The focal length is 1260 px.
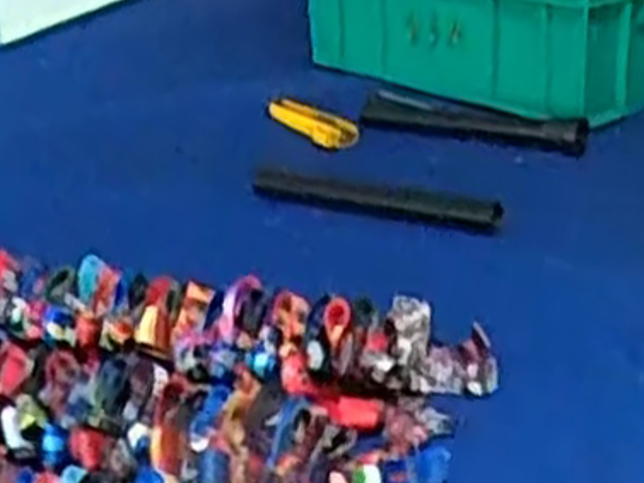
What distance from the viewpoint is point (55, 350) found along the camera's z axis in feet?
2.555

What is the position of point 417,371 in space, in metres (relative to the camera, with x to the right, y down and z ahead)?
(0.059, 0.080, 0.772)

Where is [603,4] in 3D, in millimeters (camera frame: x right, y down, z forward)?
(263, -222, 1170)

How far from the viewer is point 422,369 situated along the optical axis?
2.534 feet

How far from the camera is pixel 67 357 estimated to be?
76.1 cm

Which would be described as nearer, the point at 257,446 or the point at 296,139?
the point at 257,446

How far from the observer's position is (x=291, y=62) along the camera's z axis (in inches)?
57.40

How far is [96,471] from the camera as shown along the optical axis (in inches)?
26.01

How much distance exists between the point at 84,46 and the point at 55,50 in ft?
0.118

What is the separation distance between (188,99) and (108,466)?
88.9 centimetres

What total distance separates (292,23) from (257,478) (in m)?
0.879

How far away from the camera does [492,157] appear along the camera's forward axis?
3.908ft

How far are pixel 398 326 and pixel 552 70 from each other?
570 mm

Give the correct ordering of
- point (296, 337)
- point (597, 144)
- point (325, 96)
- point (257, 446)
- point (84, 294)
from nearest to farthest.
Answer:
1. point (257, 446)
2. point (296, 337)
3. point (84, 294)
4. point (597, 144)
5. point (325, 96)

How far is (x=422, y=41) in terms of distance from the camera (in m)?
1.354

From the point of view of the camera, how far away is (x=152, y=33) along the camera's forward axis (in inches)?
59.24

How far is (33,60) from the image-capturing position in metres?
1.541

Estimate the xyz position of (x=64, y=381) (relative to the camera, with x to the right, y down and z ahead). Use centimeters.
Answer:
(-15.2, 8.3, 74.4)

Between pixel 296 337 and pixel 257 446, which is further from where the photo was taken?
pixel 296 337

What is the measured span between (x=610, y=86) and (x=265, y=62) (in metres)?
0.408

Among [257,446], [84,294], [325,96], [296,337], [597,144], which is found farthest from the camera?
[325,96]

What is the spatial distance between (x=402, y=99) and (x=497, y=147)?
0.367 feet

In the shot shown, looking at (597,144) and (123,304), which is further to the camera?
(597,144)
